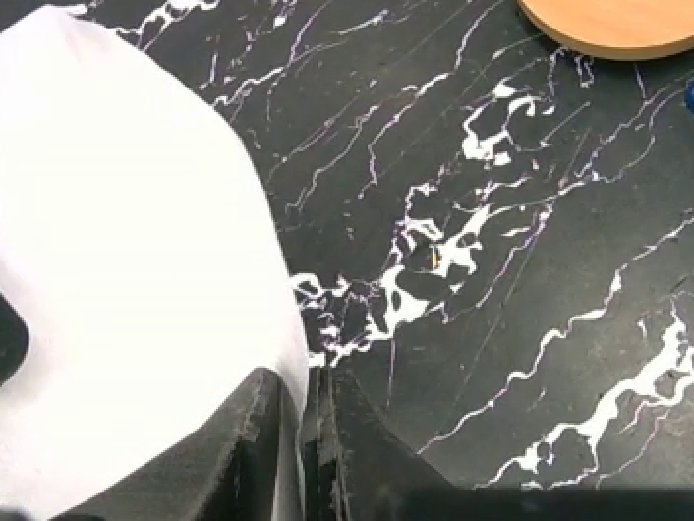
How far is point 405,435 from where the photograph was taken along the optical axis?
349 mm

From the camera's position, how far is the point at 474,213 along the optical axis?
36.2cm

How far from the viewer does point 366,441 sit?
100mm

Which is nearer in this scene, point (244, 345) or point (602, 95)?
point (244, 345)

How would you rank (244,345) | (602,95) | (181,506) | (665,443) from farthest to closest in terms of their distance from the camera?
(602,95)
(665,443)
(244,345)
(181,506)

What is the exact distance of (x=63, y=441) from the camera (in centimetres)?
14.7

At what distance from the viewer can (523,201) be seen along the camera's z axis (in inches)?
14.01

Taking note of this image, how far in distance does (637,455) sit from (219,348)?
9.11 inches

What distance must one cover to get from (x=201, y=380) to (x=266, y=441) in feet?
0.098

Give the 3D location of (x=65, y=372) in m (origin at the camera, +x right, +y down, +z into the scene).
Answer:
(-0.056, 0.022, 0.151)

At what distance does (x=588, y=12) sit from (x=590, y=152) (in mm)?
60

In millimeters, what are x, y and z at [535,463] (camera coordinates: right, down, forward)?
(81, 87, 328)

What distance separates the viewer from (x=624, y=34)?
0.332 meters

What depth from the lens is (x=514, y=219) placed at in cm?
35.6

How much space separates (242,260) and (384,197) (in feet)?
0.761

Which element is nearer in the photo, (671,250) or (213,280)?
(213,280)

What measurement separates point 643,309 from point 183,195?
0.779 ft

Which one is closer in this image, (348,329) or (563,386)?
(563,386)

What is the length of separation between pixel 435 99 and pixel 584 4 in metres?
0.080

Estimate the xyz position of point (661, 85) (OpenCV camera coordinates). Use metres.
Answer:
(0.140, -0.077, 0.347)

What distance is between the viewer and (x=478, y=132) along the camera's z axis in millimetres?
371

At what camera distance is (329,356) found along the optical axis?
37.0cm

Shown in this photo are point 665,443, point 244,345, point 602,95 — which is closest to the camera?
point 244,345
